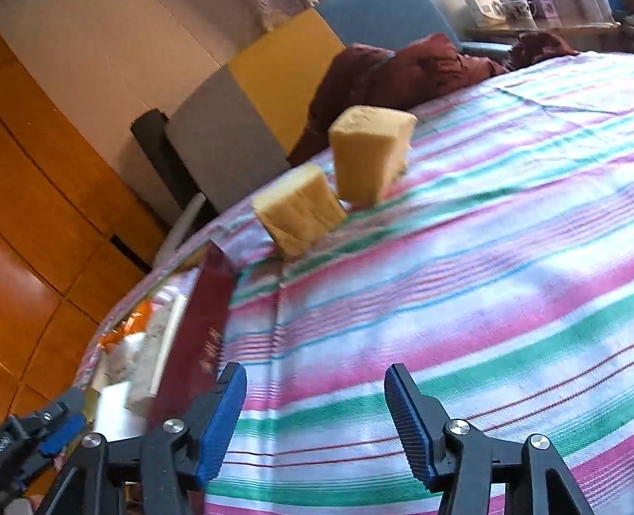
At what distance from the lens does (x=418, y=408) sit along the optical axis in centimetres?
7.8

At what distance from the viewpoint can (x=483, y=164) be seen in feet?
0.74

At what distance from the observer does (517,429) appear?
8.2cm

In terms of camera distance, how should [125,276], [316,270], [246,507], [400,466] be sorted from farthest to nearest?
1. [125,276]
2. [316,270]
3. [246,507]
4. [400,466]

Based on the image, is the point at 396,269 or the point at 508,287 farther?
the point at 396,269

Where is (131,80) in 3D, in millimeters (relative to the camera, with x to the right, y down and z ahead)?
(-836, -848, 968)

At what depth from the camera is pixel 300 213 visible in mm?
240

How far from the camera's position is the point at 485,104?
0.31m

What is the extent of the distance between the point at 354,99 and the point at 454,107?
15.9 centimetres

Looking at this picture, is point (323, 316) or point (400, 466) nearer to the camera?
point (400, 466)

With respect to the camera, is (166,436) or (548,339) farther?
(548,339)

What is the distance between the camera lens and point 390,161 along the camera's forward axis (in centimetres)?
22.9

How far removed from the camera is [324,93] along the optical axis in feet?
1.60

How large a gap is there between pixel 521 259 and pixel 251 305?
0.22 m

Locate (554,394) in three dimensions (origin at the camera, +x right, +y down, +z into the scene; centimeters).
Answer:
(10.0, 5.3, 8.2)

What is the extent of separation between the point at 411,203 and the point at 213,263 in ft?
0.62

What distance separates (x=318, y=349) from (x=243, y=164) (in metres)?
0.93

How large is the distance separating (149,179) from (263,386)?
1456mm

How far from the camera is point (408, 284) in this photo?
175 mm

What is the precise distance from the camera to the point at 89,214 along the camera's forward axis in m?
1.00

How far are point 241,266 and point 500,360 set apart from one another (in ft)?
0.91

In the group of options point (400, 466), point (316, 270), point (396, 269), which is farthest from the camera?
point (316, 270)

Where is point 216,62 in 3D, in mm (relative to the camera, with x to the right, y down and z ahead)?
(-410, -834, 982)
